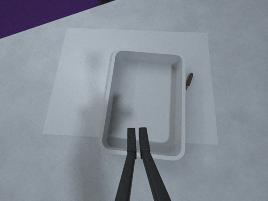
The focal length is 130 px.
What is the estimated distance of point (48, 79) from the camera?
37.6 centimetres

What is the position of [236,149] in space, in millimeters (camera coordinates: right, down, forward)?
(246, 117, 320)

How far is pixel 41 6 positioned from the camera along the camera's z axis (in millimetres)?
1597

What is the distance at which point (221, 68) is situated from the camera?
0.377 m

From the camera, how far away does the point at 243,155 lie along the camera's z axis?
1.037 ft

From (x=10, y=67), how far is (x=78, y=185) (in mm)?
381

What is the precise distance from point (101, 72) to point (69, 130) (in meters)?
0.176

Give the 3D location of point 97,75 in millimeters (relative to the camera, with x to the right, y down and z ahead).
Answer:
(-104, -71, 377)

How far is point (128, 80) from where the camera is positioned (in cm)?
36.8

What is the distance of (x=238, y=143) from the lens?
323mm

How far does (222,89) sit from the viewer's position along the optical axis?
0.360 meters

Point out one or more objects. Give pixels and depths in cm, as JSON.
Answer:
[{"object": "bin", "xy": [145, 102], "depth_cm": 35.0}, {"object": "plug", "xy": [189, 80], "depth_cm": 35.7}]

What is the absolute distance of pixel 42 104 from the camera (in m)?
0.357

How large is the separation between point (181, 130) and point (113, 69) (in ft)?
0.686

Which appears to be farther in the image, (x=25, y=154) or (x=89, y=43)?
(x=89, y=43)

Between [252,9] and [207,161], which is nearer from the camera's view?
[207,161]

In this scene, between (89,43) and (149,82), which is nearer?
(149,82)

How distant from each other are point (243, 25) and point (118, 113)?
18.49 inches
